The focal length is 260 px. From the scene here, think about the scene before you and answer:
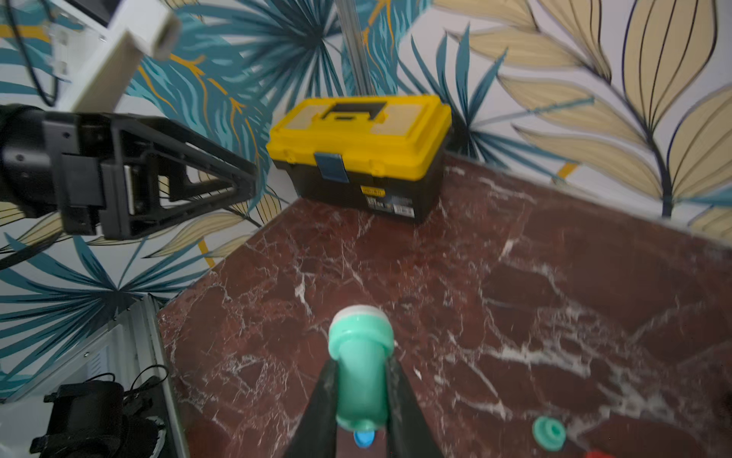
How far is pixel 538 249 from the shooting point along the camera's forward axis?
42.2 cm

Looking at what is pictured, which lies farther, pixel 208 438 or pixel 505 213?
pixel 505 213

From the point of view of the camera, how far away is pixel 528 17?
40.1cm

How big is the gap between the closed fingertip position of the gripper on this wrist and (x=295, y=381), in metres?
0.36

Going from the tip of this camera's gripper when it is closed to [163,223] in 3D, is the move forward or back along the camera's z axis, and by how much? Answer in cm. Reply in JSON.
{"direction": "forward", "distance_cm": 7.1}

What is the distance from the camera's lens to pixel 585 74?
0.39 m

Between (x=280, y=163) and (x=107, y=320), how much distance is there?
0.50 m

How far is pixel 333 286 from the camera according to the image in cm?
48.1

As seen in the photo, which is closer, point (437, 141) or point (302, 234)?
point (437, 141)

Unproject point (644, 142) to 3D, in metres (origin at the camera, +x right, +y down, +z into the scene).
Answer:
(0.432, -0.117, 0.389)

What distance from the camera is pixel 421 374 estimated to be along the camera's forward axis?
35.5 centimetres

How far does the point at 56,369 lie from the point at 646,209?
3.753 feet

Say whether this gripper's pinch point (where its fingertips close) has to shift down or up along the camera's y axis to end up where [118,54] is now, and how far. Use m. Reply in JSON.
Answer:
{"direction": "up", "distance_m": 0.149}

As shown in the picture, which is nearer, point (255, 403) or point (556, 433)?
point (556, 433)

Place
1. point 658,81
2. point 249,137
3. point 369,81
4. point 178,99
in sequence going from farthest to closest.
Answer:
1. point 369,81
2. point 249,137
3. point 178,99
4. point 658,81

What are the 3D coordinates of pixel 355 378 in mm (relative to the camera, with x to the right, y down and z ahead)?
(-1, 44, 79)

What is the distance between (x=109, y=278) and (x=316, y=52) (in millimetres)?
656

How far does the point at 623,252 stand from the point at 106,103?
61.5cm

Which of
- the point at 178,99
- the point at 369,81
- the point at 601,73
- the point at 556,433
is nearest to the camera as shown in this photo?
the point at 556,433

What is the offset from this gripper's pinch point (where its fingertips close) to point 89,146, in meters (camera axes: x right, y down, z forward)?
(-0.154, -0.092, 0.050)

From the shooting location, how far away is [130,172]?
0.501ft

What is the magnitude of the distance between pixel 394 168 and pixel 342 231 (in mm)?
204

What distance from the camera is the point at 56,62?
0.16 meters

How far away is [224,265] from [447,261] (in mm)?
487

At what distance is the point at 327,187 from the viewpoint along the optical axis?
565 mm

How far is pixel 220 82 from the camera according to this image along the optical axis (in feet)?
1.72

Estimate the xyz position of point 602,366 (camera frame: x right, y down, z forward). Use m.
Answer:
(0.293, 0.159, 0.310)
